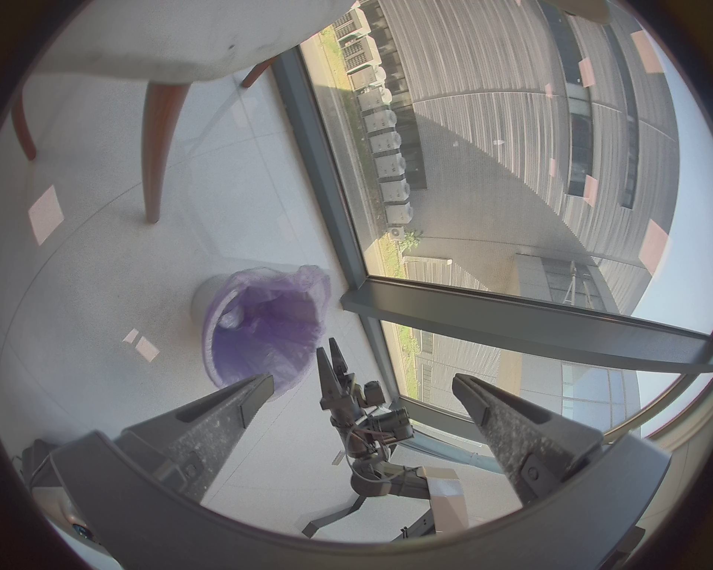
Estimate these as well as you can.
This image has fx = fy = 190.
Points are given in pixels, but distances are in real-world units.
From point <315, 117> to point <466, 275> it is 0.70 meters.
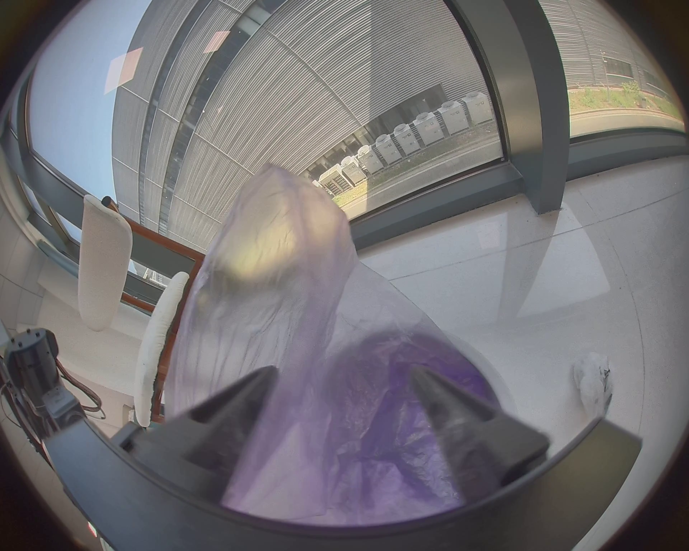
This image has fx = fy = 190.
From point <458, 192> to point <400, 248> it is 0.21 meters.
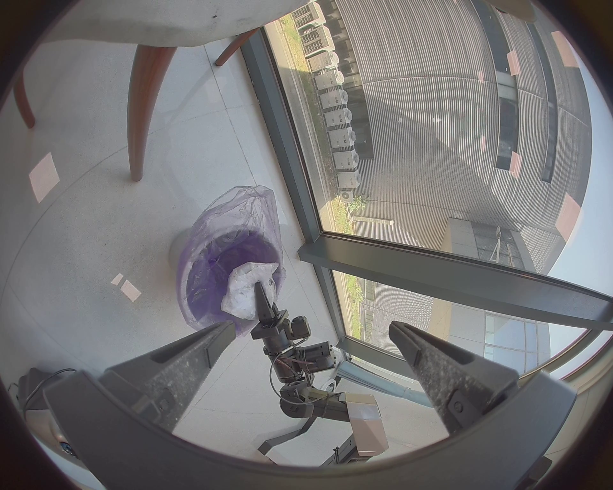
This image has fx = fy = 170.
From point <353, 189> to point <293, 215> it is 0.27 meters.
